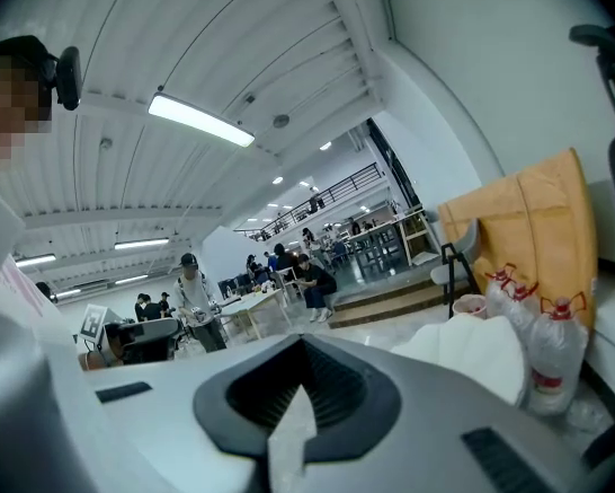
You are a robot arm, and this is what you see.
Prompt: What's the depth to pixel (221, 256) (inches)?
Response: ~160.1 inches.

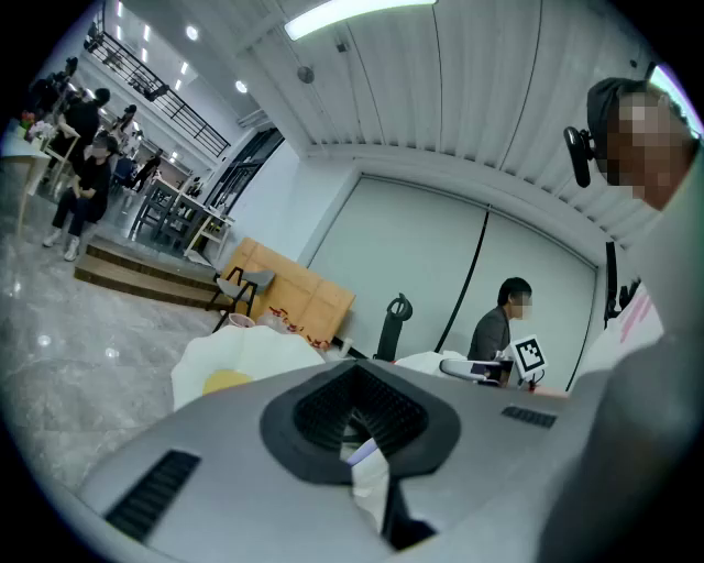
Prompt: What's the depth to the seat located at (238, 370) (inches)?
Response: ~31.9 inches.

